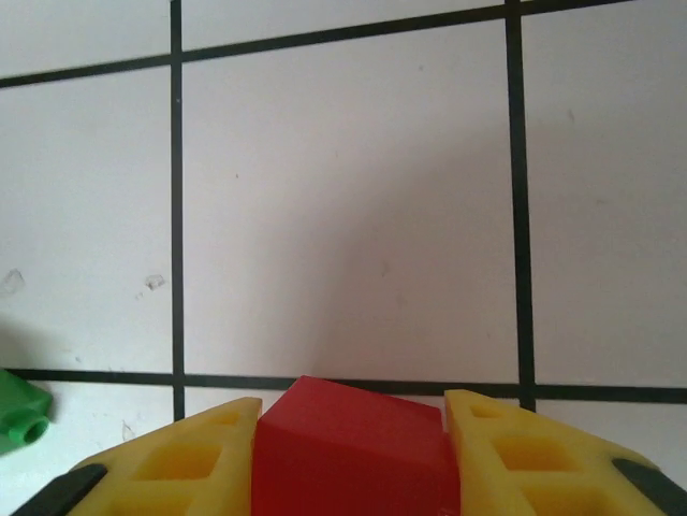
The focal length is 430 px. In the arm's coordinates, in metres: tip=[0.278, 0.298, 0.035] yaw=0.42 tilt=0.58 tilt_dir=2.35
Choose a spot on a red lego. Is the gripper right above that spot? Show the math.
Red lego: pixel (339, 450)
Going straight down, the gripper lands at: (352, 419)
Error right in the image ~ 0.001 m
Error up in the image ~ -0.002 m
Image right, in the arm's axes = (cos(yaw), sin(yaw)) = (cos(0.42), sin(0.42)) = (0.913, 0.408)
Image up, in the arm's axes = (-sin(yaw), cos(yaw)) = (-0.408, 0.913)
Move = error right * image right + error up * image up = 0.001 * (0.913, 0.408) + (-0.002) * (-0.408, 0.913) = (0.002, -0.001) m
Target = tip + move = (0.278, 0.298) + (0.002, -0.001) = (0.280, 0.297) m
Distance to move = sqrt(0.002**2 + (-0.001)**2) = 0.002 m
Lined up (within 0.02 m)? 0.002 < 0.02, so yes
